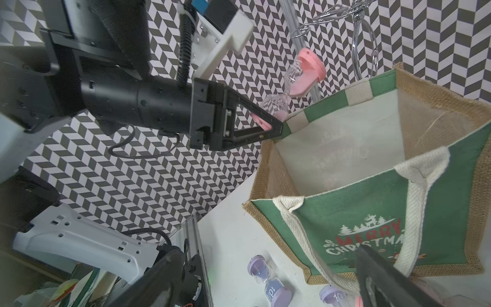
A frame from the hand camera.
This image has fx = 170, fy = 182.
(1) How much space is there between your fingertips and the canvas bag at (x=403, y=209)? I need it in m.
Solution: 0.174 metres
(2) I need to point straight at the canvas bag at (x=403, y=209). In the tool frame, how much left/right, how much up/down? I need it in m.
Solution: right: 0.152 metres, down: 0.036 metres
